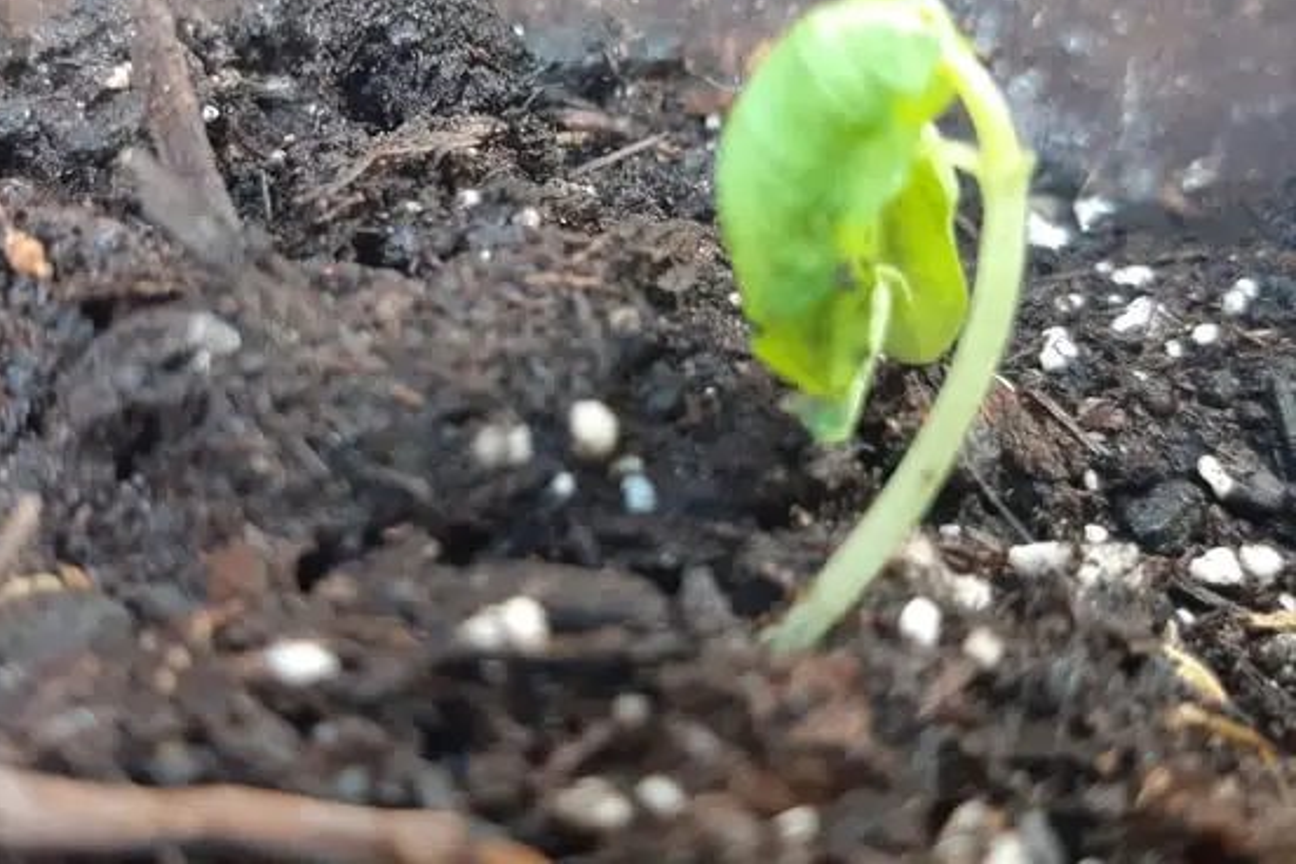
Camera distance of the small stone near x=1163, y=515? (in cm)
Maybe 16.7 cm.
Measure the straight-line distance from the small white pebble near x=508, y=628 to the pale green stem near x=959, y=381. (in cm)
Best guess: 3.2 cm.
